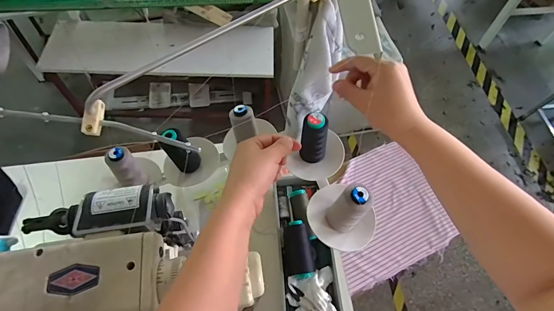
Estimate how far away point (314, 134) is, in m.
0.572
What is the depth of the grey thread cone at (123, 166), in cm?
66.5
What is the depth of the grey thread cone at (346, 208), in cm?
54.0
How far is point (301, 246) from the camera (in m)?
0.679
